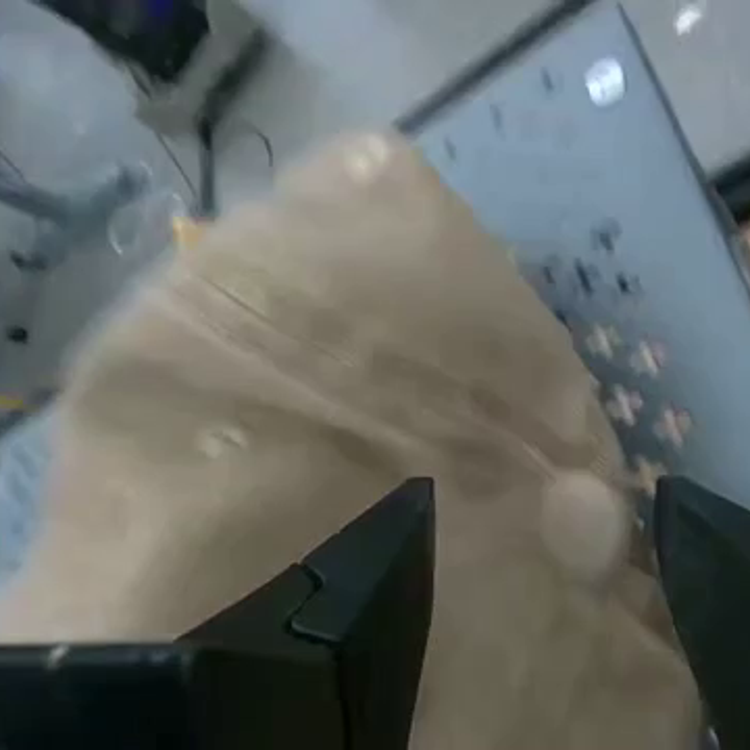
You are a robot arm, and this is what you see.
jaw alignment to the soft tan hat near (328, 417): 4.0 centimetres left, 0.3 centimetres up
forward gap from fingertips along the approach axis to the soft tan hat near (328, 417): 2.6 centimetres
